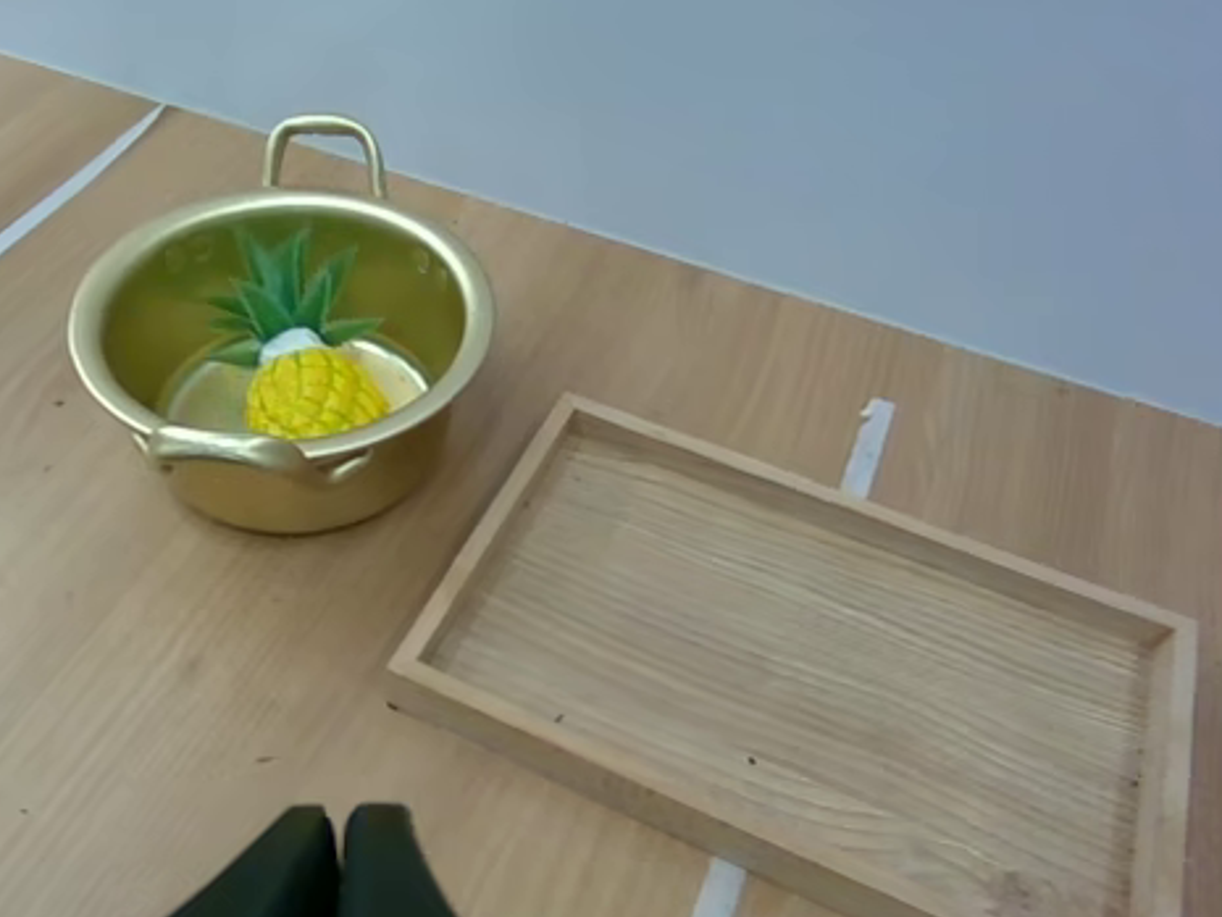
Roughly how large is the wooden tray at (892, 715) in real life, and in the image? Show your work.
True span ≈ 26.2 cm
Edges: (480, 524), (1184, 843)
Apparent span = √((1184 - 480)² + (843 - 524)²) = 773 px
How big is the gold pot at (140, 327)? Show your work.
True span ≈ 16.1 cm
Edges: (183, 207), (417, 484)
Apparent span = √((417 - 183)² + (484 - 207)²) = 363 px
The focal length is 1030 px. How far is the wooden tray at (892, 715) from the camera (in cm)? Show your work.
Distance from the camera = focal length · true span / apparent span = 1030 · 26.2 / 773 = 34.9 cm
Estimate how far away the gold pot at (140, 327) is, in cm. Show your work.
Distance from the camera = focal length · true span / apparent span = 1030 · 16.1 / 363 = 45.7 cm
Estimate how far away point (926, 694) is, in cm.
37.8
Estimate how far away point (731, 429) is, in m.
0.470
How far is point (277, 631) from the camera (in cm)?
39.7
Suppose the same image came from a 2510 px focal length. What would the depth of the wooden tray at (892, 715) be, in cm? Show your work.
Distance from the camera = focal length · true span / apparent span = 2510 · 26.2 / 773 = 85.1 cm
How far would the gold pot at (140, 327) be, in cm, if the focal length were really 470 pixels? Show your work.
Distance from the camera = focal length · true span / apparent span = 470 · 16.1 / 363 = 20.8 cm
